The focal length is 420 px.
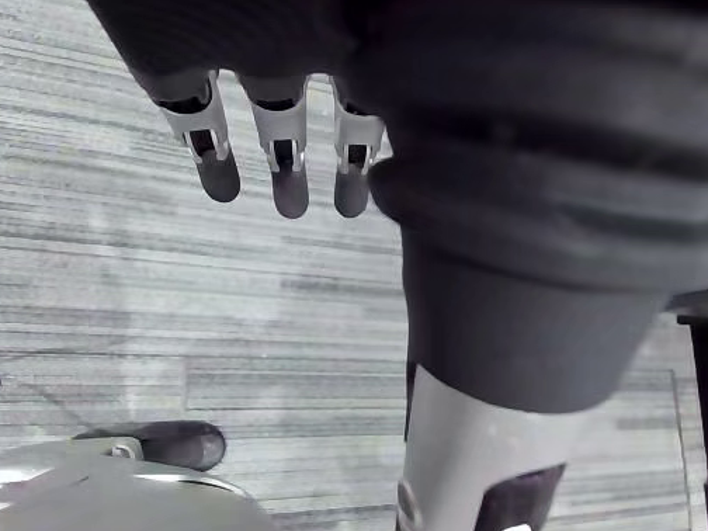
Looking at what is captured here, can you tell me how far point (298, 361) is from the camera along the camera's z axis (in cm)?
62.5

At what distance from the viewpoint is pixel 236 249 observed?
2.042 ft

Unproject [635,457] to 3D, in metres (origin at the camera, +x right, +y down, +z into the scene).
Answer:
(0.558, 0.380, 0.813)

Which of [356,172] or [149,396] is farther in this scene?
[149,396]

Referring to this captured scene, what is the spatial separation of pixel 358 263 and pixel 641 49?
2.073 ft

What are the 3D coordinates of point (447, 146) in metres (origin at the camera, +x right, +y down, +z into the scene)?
(0.012, -0.015, 0.053)

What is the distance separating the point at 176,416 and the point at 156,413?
0.025 m

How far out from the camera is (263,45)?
0.251 feet

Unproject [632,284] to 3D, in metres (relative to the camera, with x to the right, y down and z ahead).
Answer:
(0.035, 0.002, 0.051)

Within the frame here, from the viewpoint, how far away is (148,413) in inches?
22.17

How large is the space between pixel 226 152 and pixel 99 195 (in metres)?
0.522

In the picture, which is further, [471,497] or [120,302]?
[120,302]

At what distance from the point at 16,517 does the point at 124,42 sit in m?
0.208

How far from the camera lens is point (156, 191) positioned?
60.8 cm

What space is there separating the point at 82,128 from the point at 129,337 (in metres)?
0.294

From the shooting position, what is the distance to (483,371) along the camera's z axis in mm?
63

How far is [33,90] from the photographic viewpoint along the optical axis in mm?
587

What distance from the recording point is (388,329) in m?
0.683

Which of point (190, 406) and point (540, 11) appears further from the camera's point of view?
point (190, 406)

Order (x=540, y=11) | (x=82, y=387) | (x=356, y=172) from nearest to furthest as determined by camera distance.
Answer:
(x=540, y=11)
(x=356, y=172)
(x=82, y=387)

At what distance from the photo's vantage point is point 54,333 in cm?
55.3

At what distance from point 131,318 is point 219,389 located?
152 millimetres

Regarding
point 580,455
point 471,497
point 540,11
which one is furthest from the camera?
point 580,455
